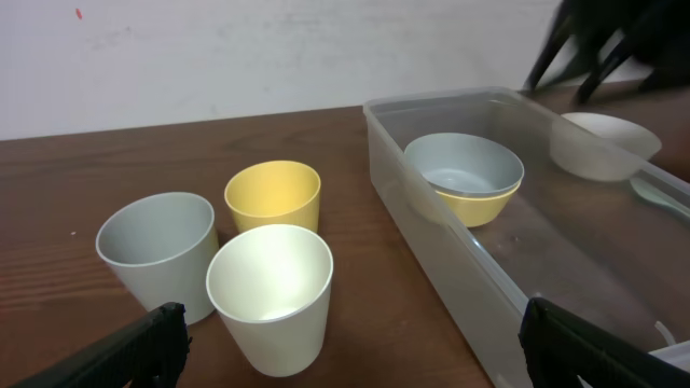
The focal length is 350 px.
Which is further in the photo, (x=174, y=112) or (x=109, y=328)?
(x=174, y=112)

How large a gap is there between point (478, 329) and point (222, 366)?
0.179 m

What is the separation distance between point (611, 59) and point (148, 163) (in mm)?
507

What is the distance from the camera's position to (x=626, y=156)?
0.936 feet

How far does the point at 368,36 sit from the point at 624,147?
1.247ft

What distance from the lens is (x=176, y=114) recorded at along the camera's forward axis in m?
0.552

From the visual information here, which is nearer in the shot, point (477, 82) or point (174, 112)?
point (174, 112)

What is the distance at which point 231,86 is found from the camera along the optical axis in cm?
54.6

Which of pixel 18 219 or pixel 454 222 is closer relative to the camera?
pixel 454 222

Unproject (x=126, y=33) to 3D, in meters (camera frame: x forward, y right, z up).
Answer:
(0.474, -0.302, 0.220)

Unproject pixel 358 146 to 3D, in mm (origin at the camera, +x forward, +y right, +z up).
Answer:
(504, 16, 70)

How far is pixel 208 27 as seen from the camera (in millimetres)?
491

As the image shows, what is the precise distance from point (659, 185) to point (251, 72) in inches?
19.99

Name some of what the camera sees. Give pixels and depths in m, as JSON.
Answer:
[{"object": "yellow bowl", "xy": [478, 205], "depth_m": 0.322}]

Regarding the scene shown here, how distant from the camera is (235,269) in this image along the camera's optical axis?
0.231 metres

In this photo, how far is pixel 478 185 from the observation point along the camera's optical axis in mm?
380

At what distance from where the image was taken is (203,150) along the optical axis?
0.493 meters

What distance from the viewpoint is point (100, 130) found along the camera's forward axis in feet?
1.775
